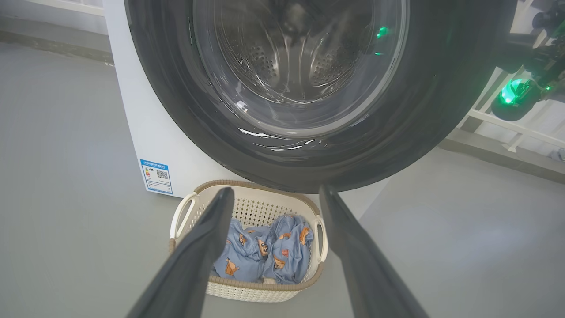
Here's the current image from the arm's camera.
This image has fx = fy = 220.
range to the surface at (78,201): 53 cm
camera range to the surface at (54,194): 53 cm
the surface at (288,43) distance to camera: 38 cm
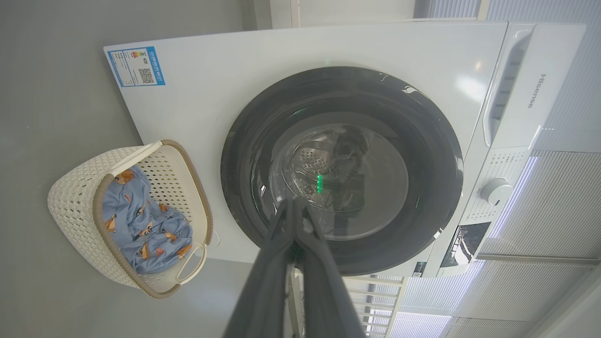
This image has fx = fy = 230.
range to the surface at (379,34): 35 cm
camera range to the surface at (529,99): 36 cm
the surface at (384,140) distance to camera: 44 cm
